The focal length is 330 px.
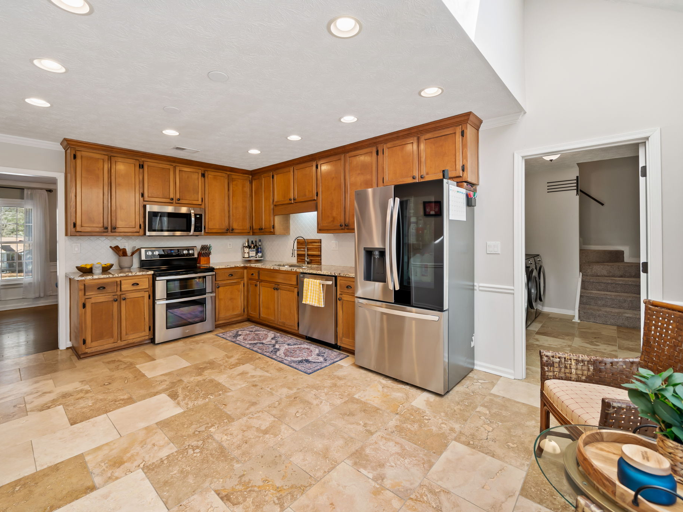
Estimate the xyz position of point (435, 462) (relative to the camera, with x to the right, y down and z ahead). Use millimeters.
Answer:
(538, 1195, 1909)

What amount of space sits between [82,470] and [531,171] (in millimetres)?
6761

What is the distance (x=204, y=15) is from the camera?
1.58 meters

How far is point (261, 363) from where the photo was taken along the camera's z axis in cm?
334

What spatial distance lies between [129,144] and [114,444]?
10.4 ft

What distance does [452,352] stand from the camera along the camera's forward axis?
281 centimetres

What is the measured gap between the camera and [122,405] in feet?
8.12

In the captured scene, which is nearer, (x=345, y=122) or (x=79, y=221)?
(x=345, y=122)

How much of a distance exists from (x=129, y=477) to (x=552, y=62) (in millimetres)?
4216

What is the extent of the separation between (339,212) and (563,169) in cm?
424

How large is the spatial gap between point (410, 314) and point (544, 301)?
4.15 m

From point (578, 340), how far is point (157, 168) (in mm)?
5770

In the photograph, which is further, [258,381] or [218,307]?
[218,307]

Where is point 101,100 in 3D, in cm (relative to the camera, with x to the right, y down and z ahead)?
(-189, -122, 248)

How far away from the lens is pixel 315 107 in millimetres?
2694

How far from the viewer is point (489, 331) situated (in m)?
3.16

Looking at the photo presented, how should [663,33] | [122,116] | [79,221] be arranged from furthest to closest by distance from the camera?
1. [79,221]
2. [122,116]
3. [663,33]

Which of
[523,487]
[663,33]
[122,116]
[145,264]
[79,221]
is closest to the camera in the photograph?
[523,487]

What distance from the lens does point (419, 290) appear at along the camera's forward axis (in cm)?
281

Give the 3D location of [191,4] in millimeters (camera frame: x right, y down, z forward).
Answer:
(-712, -1184, 1506)

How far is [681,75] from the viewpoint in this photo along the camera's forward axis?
2.32 meters

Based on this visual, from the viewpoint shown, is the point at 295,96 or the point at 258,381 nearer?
the point at 295,96

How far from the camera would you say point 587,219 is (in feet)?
19.9
